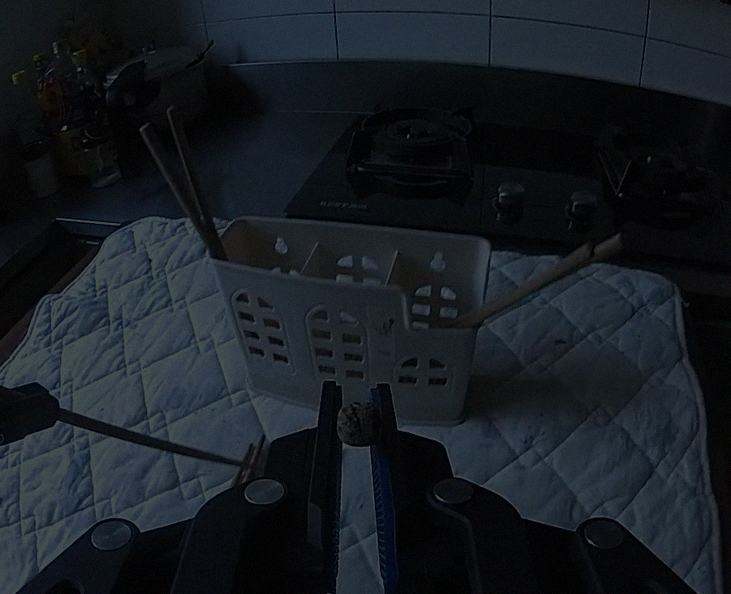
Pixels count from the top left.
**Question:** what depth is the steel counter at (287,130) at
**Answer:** Around 0.959 meters.

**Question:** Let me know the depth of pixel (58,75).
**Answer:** I'd say 0.747 meters.

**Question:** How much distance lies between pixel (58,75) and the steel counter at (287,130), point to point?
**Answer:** 0.494 meters

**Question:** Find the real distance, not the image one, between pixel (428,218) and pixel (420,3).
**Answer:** Estimated: 0.521 meters.

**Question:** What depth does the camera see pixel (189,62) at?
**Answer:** The depth is 0.919 meters.

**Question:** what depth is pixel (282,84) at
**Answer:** 1.022 meters, roughly.

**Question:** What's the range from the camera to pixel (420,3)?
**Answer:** Somewhere near 0.863 meters.

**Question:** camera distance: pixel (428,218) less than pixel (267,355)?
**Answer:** No

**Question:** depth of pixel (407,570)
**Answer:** Its depth is about 0.068 meters.

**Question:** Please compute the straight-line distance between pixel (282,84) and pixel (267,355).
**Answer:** Looks like 0.833 meters.

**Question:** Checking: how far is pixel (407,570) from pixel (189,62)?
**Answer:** approx 1.080 meters

